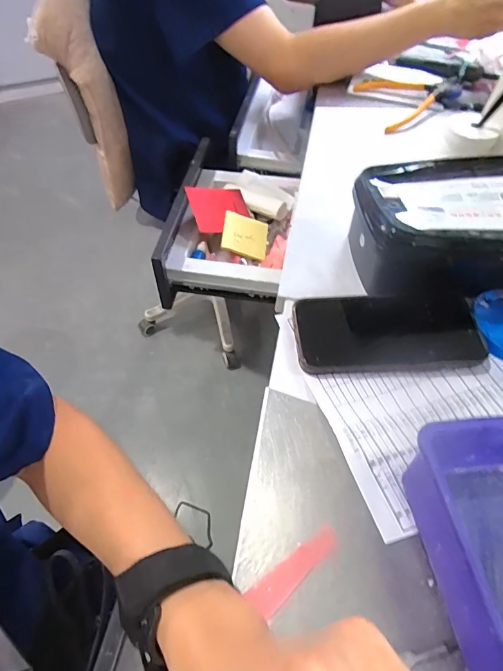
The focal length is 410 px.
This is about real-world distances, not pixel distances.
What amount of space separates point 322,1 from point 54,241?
143.6cm

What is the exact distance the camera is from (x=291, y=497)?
0.930 feet

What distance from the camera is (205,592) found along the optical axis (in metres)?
0.203

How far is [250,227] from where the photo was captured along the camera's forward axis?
685 mm

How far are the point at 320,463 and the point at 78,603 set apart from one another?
285 mm

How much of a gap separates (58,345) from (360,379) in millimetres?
1335

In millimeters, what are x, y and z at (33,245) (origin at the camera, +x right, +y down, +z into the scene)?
(-966, -394, 1743)

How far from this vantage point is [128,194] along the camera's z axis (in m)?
0.983

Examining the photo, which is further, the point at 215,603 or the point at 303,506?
the point at 303,506

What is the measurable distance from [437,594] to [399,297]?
9.60 inches

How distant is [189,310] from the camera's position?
1.492 metres

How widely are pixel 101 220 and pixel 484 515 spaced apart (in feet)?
5.852

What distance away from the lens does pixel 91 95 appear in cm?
81.6

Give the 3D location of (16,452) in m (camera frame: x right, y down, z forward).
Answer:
(-0.159, 0.079, 0.263)

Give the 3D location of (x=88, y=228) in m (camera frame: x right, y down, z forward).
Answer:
(-0.715, -0.463, 1.741)

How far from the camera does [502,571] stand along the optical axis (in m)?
0.264

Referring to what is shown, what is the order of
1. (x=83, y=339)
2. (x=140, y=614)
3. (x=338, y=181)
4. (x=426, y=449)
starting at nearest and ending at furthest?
(x=140, y=614)
(x=426, y=449)
(x=338, y=181)
(x=83, y=339)

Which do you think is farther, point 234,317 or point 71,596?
point 234,317

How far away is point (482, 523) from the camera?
11.08 inches

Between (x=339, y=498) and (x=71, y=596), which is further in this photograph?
(x=71, y=596)

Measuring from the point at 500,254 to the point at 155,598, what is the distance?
369 millimetres

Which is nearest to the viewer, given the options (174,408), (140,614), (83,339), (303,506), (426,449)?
(140,614)

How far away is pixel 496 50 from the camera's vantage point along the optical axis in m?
0.671
